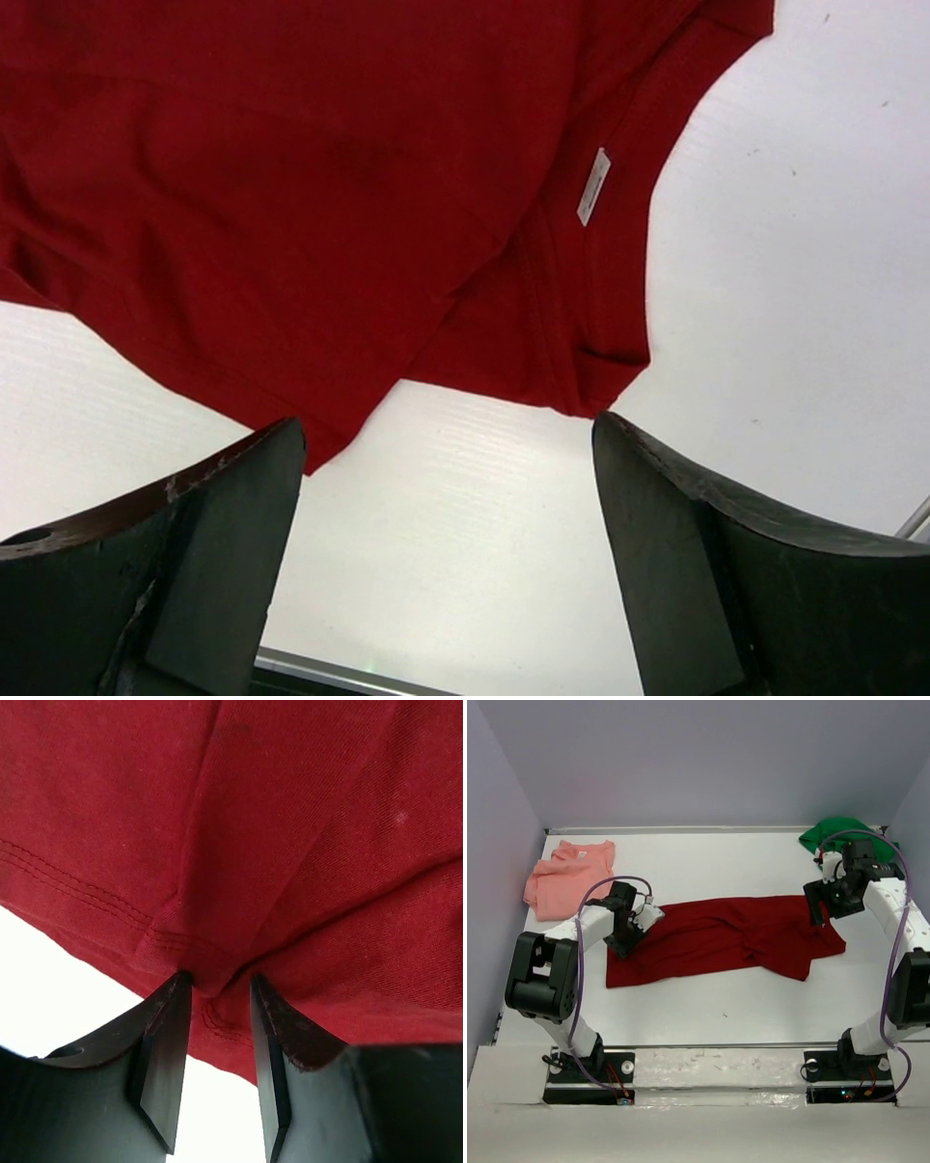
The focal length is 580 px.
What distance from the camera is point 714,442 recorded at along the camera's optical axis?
288 millimetres

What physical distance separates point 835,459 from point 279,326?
282 millimetres

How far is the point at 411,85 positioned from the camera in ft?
0.663

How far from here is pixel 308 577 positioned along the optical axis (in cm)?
33.7

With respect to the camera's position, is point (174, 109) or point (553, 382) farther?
point (553, 382)

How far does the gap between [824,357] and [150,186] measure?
30.6 centimetres

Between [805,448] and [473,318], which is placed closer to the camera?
[473,318]

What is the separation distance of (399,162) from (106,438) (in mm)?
217

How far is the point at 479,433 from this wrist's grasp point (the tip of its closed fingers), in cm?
14.2

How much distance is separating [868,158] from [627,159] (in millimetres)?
96

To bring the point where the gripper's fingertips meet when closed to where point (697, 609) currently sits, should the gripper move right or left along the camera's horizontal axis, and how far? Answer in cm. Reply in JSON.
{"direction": "right", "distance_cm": 3.9}

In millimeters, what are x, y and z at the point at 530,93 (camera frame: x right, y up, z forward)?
(22, 92, 203)

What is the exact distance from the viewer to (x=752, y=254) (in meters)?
0.246

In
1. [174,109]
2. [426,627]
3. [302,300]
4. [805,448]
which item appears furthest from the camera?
[426,627]

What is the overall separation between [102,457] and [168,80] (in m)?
0.204

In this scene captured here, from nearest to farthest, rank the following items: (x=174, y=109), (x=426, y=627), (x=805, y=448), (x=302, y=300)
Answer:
(x=174, y=109)
(x=302, y=300)
(x=805, y=448)
(x=426, y=627)

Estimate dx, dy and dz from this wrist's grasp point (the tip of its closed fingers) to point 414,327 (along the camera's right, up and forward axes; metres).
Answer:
(-0.019, 0.031, 0.110)

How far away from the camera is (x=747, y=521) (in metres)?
0.077

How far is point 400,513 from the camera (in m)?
0.313

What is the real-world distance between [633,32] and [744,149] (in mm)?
65

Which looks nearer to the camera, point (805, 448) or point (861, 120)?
point (861, 120)

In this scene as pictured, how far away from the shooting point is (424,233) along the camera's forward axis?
233mm

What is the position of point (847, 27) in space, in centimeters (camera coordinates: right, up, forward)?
(13.9, 11.9, 20.8)

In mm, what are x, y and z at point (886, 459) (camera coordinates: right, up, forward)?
(213, -54, 288)

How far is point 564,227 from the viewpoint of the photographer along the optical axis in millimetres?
239

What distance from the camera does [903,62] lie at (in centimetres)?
21.2

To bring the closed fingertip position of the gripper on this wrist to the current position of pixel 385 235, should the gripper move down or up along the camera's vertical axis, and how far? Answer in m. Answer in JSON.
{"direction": "up", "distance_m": 0.068}
